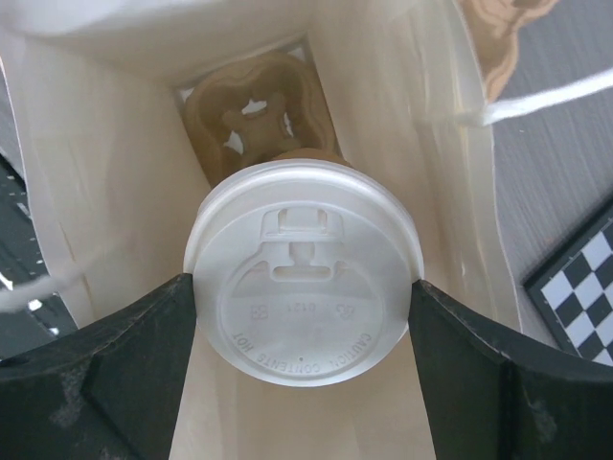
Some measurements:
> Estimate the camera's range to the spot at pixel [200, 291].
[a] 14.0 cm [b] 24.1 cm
[a]
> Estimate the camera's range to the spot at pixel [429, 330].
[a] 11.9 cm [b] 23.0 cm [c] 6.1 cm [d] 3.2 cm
[a]
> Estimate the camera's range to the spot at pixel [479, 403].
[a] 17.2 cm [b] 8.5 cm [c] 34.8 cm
[b]
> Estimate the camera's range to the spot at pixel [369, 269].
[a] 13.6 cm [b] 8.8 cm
[a]
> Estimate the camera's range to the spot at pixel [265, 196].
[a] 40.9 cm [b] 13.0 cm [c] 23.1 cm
[b]
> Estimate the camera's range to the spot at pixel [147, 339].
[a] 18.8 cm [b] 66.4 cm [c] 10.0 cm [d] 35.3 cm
[c]
